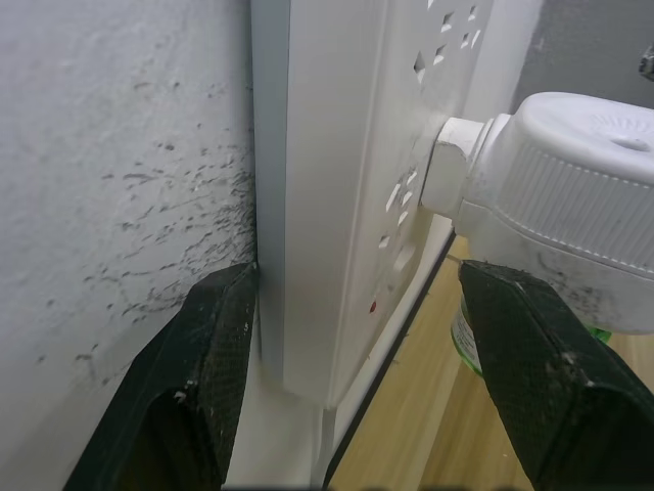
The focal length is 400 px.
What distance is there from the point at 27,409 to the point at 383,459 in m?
0.265

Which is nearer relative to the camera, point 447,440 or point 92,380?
point 92,380

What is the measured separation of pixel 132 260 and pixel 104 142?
0.023 metres

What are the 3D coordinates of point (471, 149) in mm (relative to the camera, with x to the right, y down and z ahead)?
(42, -25, 113)

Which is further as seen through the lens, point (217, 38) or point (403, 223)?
point (403, 223)

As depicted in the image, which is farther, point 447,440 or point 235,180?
point 447,440

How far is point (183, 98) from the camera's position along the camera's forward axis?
0.072m

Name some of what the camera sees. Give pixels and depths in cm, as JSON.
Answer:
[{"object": "wall", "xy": [124, 153], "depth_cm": 6.7}]

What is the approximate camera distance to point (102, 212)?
0.067 meters

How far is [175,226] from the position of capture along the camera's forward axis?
0.268 feet

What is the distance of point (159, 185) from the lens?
0.075m

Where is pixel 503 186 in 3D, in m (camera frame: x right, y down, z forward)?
(0.046, -0.014, 0.102)

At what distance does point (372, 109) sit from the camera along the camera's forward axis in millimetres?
74

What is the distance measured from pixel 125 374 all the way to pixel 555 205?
0.096m

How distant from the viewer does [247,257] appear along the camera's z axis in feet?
0.339

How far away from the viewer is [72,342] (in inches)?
2.77

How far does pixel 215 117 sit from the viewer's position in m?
0.080

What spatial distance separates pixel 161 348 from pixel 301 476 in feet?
0.699
